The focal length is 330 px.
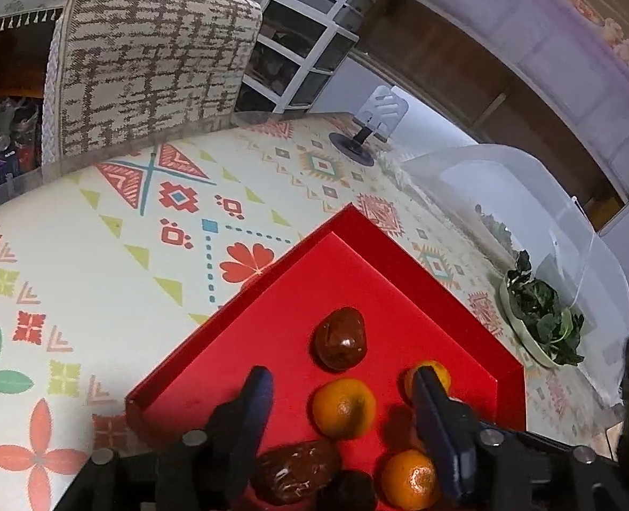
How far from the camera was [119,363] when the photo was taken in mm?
132

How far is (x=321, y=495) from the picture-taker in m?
0.124

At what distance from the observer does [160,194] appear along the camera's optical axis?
0.220 m

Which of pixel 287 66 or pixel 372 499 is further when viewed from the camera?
pixel 287 66

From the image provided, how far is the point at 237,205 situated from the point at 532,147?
1542mm

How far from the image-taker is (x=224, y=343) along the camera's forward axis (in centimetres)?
16.7

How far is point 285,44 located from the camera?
120.3cm

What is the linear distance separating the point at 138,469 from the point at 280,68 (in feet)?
4.856

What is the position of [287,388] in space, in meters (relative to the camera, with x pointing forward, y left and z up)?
(0.169, 0.016, -0.072)

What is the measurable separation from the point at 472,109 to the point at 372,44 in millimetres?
599

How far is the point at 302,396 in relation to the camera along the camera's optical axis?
0.169 m

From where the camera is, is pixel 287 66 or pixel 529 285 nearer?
pixel 529 285

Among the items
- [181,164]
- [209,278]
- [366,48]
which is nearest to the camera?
[209,278]

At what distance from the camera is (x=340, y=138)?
1.609 ft

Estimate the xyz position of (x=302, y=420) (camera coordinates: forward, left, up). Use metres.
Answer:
(0.159, 0.008, -0.087)

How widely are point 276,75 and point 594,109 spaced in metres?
1.414

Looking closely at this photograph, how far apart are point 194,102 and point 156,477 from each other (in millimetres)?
585

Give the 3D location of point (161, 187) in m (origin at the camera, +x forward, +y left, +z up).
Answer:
(0.225, 0.115, 0.053)

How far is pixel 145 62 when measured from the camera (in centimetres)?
36.2

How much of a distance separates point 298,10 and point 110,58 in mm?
1130

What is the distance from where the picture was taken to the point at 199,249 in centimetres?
20.6

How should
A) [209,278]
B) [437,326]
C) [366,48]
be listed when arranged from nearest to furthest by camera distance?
[209,278] < [437,326] < [366,48]
